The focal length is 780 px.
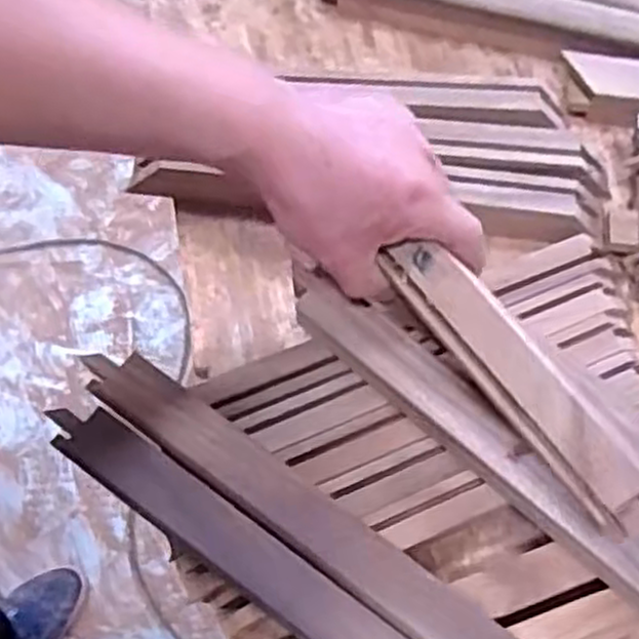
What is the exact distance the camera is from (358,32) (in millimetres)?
643

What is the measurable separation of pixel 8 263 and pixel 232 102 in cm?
113.3

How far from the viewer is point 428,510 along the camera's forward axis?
439mm

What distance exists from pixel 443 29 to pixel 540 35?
72 millimetres

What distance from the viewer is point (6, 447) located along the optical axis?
1257 mm

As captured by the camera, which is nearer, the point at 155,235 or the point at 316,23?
the point at 316,23

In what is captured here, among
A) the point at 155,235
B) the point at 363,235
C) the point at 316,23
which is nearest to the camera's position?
the point at 363,235

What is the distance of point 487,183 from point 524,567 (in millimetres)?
262

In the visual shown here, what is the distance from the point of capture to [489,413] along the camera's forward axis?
44.0cm

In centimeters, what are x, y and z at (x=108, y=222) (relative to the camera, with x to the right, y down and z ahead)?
(-36.4, -15.7, 142.5)

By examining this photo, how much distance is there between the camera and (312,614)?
402mm

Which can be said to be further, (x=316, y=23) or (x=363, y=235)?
(x=316, y=23)

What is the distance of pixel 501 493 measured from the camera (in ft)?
1.46

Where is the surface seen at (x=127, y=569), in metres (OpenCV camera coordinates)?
(-0.298, 0.392, 1.174)

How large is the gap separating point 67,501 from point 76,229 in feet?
1.58

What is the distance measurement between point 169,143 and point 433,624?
0.27m

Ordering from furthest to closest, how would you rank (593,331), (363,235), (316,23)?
(316,23) > (593,331) > (363,235)

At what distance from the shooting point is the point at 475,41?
25.01 inches

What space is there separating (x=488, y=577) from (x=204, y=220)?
315 mm

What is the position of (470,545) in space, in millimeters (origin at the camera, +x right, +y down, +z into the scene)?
(95, 142, 467)

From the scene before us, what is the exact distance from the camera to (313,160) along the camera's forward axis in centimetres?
38.8

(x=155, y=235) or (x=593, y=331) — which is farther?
(x=155, y=235)

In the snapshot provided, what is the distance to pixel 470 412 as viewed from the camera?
1.460ft
